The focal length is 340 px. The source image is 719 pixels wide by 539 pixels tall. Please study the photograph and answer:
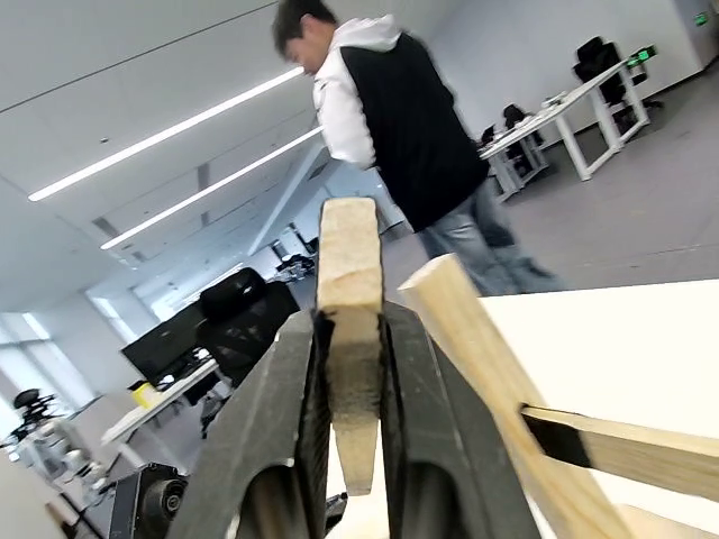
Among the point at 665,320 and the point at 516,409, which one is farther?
the point at 665,320

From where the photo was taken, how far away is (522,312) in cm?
54.3

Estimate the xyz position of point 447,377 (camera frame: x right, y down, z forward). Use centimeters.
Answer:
(1.8, 1.7, 6.7)

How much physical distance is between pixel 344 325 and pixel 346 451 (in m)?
0.058

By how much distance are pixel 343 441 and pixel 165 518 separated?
0.467 feet

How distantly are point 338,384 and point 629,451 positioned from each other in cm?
15.3

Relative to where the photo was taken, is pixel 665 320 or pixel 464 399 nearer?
pixel 464 399

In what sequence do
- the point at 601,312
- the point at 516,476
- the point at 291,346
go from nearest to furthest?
1. the point at 516,476
2. the point at 291,346
3. the point at 601,312

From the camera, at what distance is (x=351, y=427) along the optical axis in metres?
0.099

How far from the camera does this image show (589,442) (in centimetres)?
16.4

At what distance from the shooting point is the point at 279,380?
0.217ft

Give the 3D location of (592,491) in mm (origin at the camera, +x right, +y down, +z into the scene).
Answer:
(134, 113, 193)

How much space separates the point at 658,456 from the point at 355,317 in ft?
0.519

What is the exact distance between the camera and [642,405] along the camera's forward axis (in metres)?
0.305

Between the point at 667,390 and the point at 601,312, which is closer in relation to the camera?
the point at 667,390

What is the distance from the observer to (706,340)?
1.041 feet

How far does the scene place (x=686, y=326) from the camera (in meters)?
0.344

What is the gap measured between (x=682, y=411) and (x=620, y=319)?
15.2cm

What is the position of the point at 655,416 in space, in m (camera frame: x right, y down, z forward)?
(0.256, 0.106, 0.290)

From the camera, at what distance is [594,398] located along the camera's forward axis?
34.1 cm

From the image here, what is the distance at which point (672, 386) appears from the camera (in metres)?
0.301

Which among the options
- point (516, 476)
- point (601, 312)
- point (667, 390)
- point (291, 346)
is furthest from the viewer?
point (601, 312)
